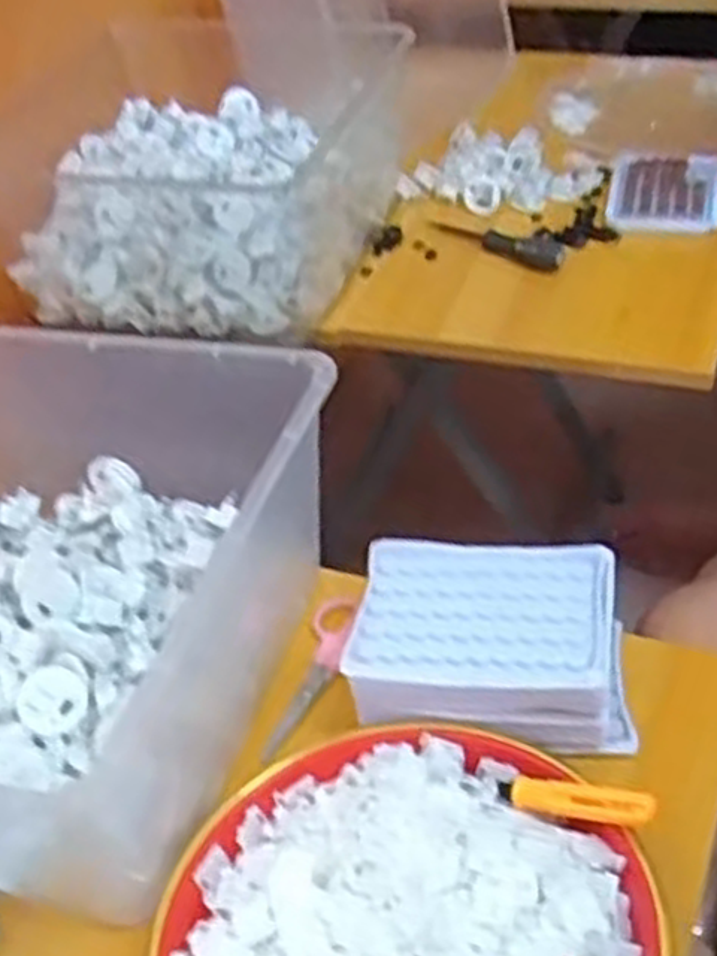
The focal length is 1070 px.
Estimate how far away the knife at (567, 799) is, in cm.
49.5
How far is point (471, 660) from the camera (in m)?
0.539
